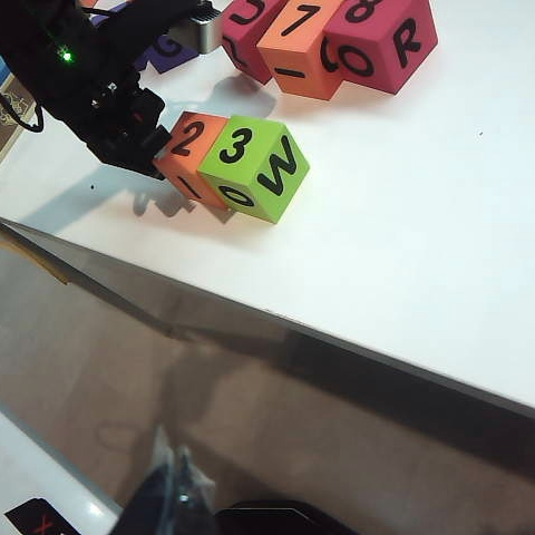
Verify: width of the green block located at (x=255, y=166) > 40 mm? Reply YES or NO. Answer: YES
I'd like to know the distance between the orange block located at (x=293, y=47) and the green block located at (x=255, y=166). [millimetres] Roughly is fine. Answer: Approximately 105 mm
